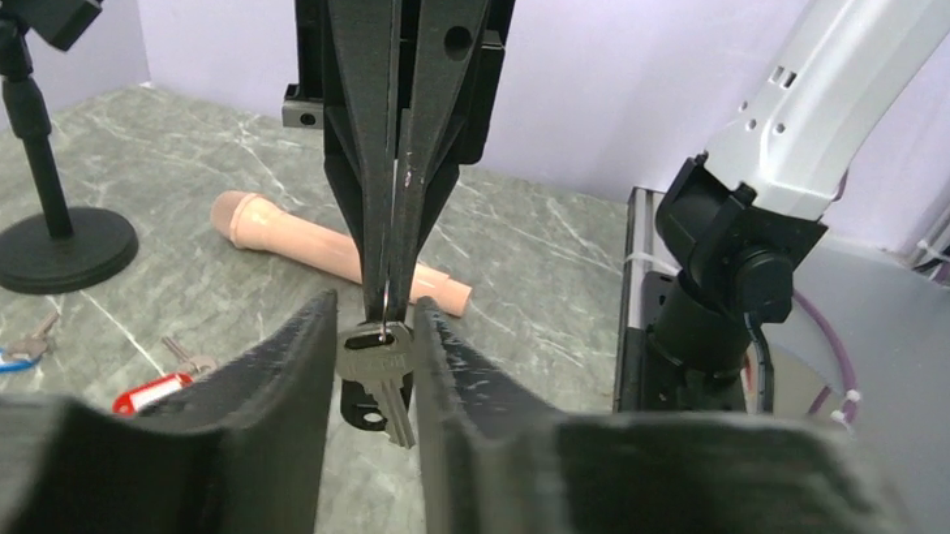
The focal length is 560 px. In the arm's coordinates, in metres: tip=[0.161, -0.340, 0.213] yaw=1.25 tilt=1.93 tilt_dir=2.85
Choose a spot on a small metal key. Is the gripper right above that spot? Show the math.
Small metal key: pixel (373, 365)
Going straight down, the gripper lands at: (371, 341)
Offset right in the image ≈ 0.001 m
Offset up in the image ≈ -0.003 m
Image right, in the arm's axes = (cos(yaw), sin(yaw)) = (cos(1.25), sin(1.25)) = (0.315, 0.949)
Image up, in the arm's axes = (-sin(yaw), cos(yaw)) = (-0.949, 0.315)
Move = offset right · image right + offset up · image up = 0.001 · (0.315, 0.949) + (-0.003) · (-0.949, 0.315) = (0.003, 0.000) m
New position = tip + move = (0.161, -0.340) + (0.003, 0.000) = (0.164, -0.340) m
Distance to move = √(0.003² + 0.000²) = 0.003 m
Lined up (within 0.02 m)? 0.003 < 0.02, so yes
